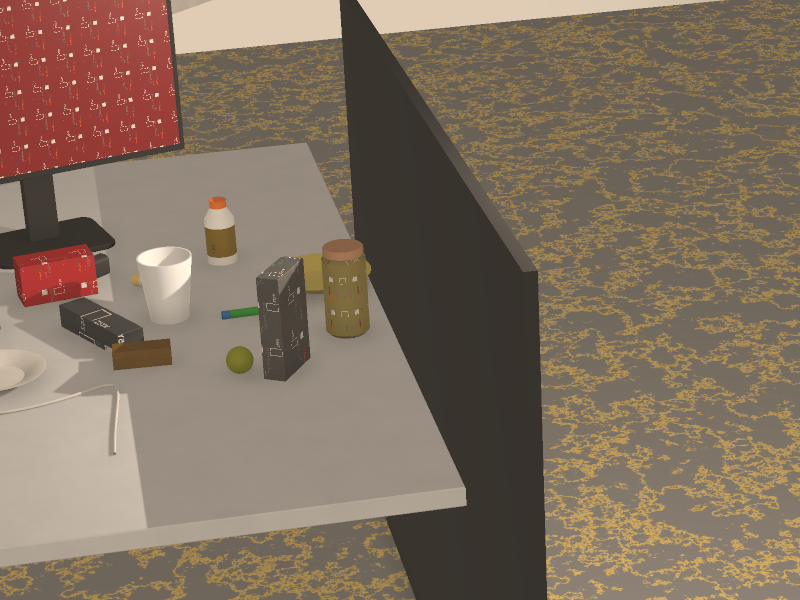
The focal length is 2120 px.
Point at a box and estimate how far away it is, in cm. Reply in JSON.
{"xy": [55, 275], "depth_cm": 359.4}
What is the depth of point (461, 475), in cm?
346.3
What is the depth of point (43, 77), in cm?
375.4
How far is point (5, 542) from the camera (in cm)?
282.8
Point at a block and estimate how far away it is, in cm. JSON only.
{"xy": [141, 354], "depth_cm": 332.7}
